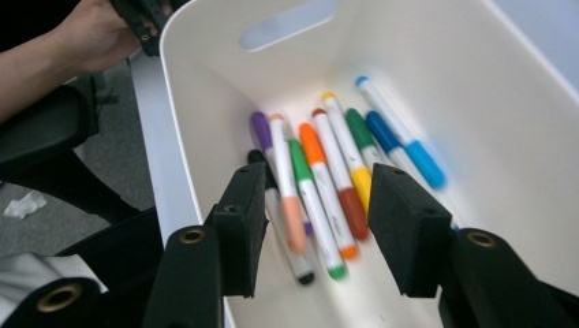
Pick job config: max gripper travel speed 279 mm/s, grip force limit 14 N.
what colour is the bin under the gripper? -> The bin is white.
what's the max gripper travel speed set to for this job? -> The max gripper travel speed is set to 279 mm/s.
Which of the spot at column 174, row 59 and the spot at column 99, row 135 is the camera farther from? -> The spot at column 99, row 135
Is the markers at column 321, row 185 out past 10 cm from the camera? -> Yep
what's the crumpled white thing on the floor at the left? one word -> Tissue
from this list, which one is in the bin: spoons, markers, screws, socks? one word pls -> Markers
How far is the spot at column 154, row 239 beyond the spot at column 299, row 125 as seen from the camera? -> 12.2 cm
